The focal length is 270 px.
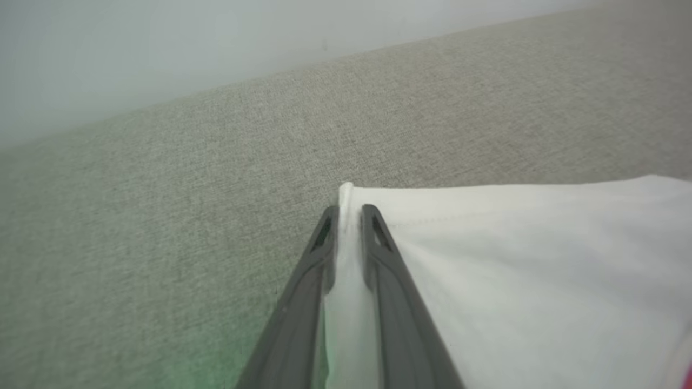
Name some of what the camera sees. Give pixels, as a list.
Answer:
- pale wall [161, 42]

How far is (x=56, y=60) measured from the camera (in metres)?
0.193

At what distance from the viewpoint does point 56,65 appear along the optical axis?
195 mm
